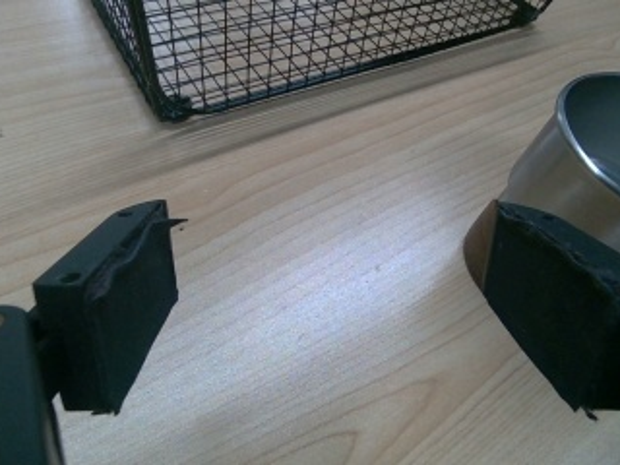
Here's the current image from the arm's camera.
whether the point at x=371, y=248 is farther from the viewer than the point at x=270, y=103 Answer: nope
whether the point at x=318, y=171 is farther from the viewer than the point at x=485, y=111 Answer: nope
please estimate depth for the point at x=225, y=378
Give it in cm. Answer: 16.3 cm.
